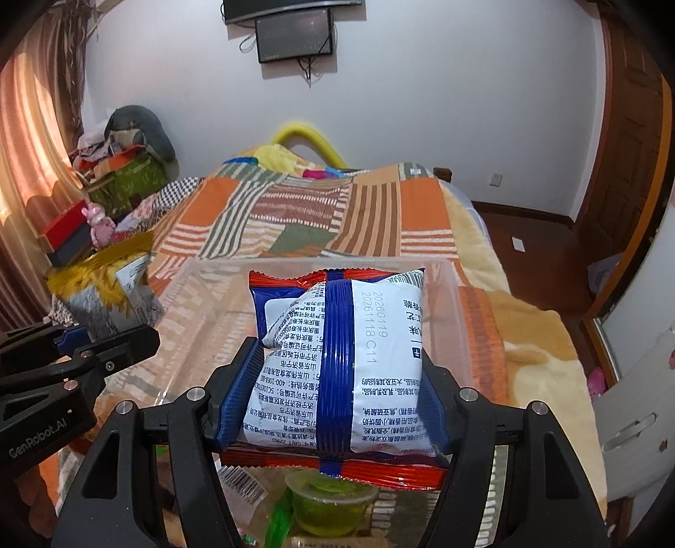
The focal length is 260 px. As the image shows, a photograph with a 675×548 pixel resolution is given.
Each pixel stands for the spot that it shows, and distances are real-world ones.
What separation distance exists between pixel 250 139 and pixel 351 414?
1.629 meters

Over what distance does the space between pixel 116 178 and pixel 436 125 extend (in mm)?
1881

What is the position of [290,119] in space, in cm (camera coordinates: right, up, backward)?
(-22.6, 91.2, -126.0)

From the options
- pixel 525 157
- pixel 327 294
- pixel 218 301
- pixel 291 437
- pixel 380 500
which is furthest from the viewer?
pixel 525 157

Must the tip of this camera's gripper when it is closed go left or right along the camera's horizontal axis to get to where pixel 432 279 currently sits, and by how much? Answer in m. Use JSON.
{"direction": "right", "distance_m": 0.083}

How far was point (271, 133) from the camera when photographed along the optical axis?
1.328m

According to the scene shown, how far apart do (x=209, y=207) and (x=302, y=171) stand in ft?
0.983

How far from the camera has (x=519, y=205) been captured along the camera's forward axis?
1451 millimetres

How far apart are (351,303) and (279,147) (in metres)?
0.820

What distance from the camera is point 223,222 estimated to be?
556mm

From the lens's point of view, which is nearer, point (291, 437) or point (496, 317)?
point (291, 437)

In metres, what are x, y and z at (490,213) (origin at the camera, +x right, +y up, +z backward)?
(1.101, 0.458, -1.500)

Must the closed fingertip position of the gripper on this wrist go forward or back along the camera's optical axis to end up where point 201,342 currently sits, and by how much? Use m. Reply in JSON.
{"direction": "forward", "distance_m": 0.129}

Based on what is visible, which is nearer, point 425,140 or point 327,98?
point 327,98

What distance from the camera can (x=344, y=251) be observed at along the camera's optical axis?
436mm

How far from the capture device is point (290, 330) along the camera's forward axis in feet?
0.294

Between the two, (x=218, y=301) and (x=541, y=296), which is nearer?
(x=218, y=301)

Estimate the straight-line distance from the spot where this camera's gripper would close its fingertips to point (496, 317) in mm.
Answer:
183

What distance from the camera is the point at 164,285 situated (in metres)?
0.383

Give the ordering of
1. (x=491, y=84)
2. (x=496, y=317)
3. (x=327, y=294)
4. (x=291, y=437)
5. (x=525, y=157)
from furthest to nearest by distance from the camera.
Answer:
(x=525, y=157) > (x=491, y=84) > (x=496, y=317) > (x=327, y=294) > (x=291, y=437)

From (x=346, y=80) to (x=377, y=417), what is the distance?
4.919 ft

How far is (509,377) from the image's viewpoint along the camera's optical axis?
0.168 metres

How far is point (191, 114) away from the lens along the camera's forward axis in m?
1.209

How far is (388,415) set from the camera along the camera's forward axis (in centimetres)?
7.3

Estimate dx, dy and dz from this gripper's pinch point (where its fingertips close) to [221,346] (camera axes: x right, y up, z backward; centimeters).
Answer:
(-11.4, -3.2, -12.1)

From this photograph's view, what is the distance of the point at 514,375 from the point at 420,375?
158 millimetres

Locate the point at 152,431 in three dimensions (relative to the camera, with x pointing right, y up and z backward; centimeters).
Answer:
(-5.6, -4.8, -5.8)
